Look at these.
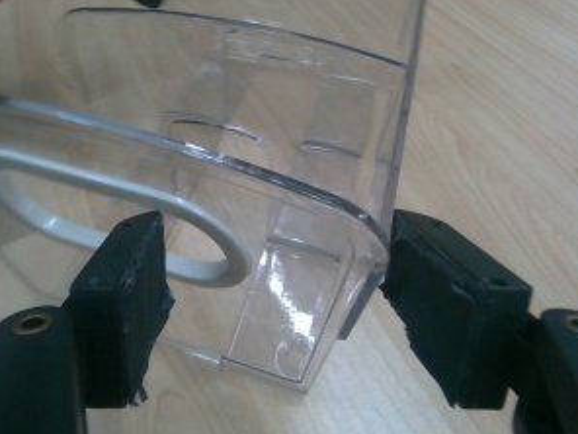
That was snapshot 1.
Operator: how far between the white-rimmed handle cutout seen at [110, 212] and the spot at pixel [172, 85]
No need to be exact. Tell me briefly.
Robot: About 128 mm.
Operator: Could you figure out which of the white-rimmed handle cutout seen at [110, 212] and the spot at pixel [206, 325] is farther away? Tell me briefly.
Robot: The white-rimmed handle cutout seen at [110, 212] lies farther out.
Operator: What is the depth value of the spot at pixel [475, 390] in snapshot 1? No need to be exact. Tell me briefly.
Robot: Its depth is about 78 mm.
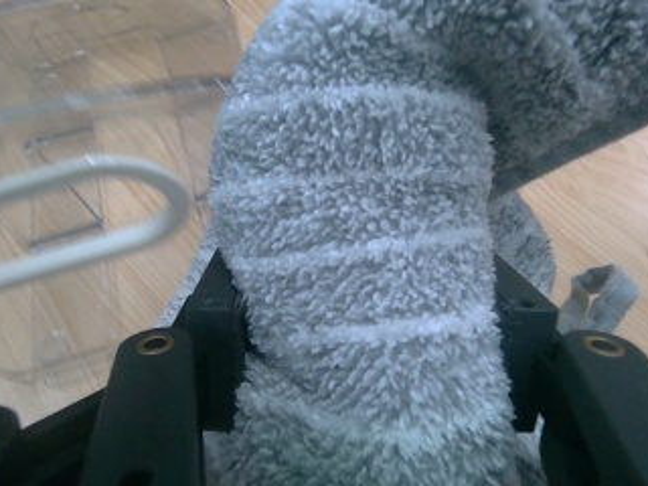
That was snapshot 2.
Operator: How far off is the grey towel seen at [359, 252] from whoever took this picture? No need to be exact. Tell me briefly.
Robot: The grey towel seen at [359, 252] sits about 69 mm away.
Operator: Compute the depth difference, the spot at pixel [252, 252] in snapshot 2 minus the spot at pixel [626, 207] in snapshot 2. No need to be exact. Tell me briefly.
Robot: -169 mm.
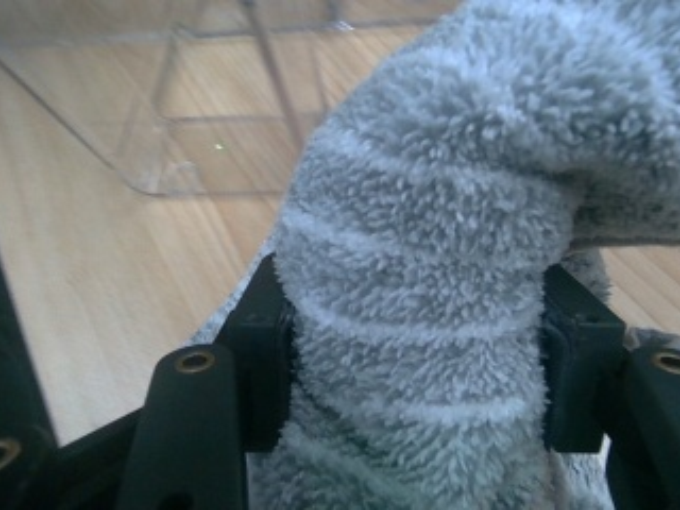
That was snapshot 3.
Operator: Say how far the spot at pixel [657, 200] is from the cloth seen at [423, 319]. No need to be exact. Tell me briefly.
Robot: It's about 38 mm.
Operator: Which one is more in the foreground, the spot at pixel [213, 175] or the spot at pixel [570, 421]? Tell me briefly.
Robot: Going with the spot at pixel [570, 421].
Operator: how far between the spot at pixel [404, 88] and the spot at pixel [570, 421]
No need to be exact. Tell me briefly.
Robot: Close to 58 mm.
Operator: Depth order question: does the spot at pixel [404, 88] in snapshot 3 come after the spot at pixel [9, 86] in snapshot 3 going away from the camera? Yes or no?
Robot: no
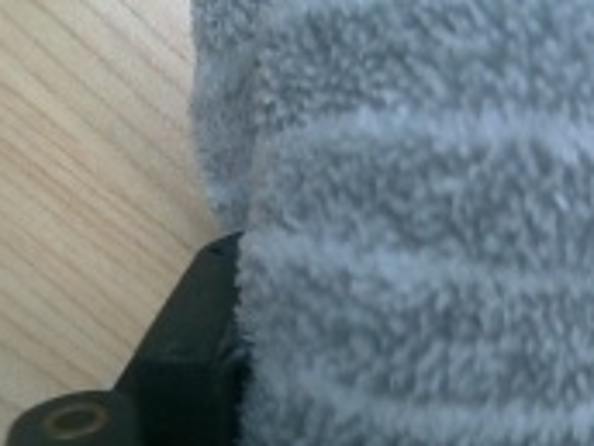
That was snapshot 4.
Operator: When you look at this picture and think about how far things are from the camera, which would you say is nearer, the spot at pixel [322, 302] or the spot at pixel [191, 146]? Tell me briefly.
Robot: The spot at pixel [322, 302], by the look of it.
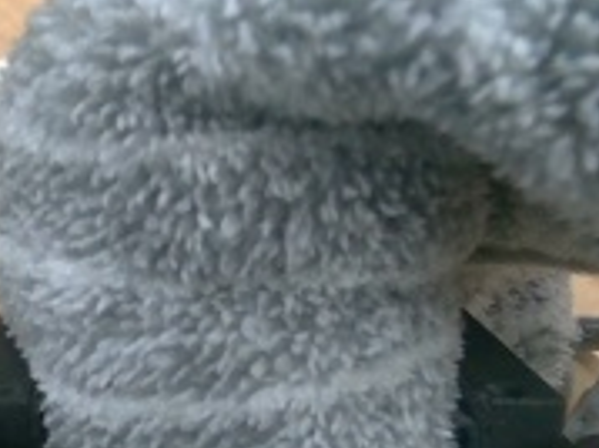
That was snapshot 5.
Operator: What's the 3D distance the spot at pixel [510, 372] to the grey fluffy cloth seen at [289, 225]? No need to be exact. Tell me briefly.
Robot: Approximately 32 mm.
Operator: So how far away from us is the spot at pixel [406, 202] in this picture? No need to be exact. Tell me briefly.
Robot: The camera is 68 mm from the spot at pixel [406, 202].
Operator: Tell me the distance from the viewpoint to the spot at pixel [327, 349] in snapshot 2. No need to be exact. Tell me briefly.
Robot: 70 mm or so.
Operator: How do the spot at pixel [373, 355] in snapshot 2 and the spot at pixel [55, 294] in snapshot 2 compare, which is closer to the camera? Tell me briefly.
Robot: The spot at pixel [373, 355] in snapshot 2 is in front.
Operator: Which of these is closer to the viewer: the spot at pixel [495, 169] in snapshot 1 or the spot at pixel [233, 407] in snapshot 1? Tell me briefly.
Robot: The spot at pixel [233, 407] in snapshot 1.
